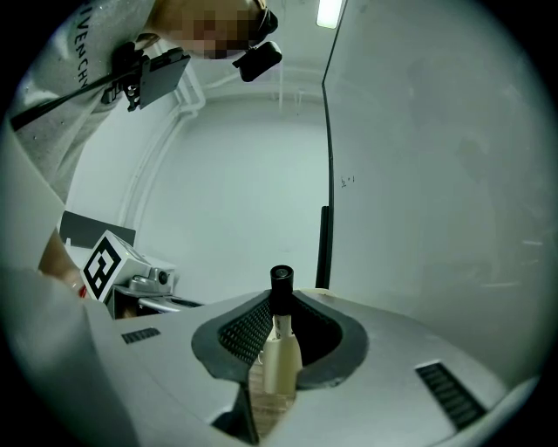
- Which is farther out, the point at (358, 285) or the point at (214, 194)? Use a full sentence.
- Between the point at (214, 194) and the point at (358, 285), the one that lies farther from the camera is the point at (214, 194).
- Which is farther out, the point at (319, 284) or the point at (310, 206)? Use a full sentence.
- Between the point at (310, 206) and the point at (319, 284), the one that lies farther from the camera is the point at (310, 206).
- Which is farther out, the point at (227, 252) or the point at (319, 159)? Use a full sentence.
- Between the point at (319, 159) and the point at (227, 252), the one that lies farther from the camera is the point at (319, 159).
